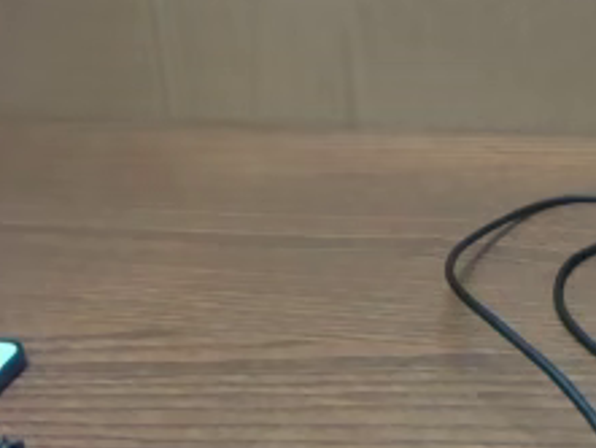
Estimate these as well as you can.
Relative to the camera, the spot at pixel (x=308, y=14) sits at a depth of 62 centimetres.
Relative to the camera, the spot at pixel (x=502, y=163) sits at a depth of 57 centimetres.
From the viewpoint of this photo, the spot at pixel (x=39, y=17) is 69 centimetres away.
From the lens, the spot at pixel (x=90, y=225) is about 57 centimetres away.
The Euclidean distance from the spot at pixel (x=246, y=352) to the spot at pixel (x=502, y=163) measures 24 centimetres.
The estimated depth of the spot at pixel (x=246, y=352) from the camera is 43 centimetres.
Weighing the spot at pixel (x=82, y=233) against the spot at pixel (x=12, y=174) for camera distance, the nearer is the spot at pixel (x=82, y=233).
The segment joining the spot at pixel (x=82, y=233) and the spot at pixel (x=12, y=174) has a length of 12 centimetres.
